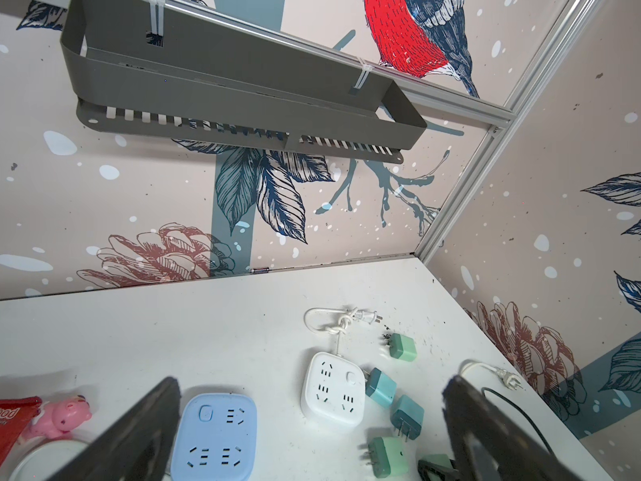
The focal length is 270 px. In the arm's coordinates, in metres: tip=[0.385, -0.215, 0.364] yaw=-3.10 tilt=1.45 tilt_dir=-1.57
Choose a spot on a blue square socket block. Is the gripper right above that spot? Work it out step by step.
Blue square socket block: pixel (214, 437)
Where the gripper would land: below the image
Gap right in the image ≈ -0.033 m
Gap up in the image ≈ 0.101 m
Image right, in the arm's axes = (cos(yaw), sin(yaw)) = (cos(-3.10), sin(-3.10)) = (-0.999, -0.042)
Image up, in the arm's axes = (-sin(yaw), cos(yaw)) = (0.042, -0.999)
Move = gap right * image right + gap up * image up = -0.033 * (-0.999, -0.042) + 0.101 * (0.042, -0.999) = (0.037, -0.100) m
Target = tip + move = (0.385, -0.215) + (0.037, -0.100) = (0.422, -0.315) m
Length of the move = sqrt(0.037^2 + (-0.100)^2) = 0.107 m
Lined up (within 0.02 m)? 0.107 >= 0.02, so no
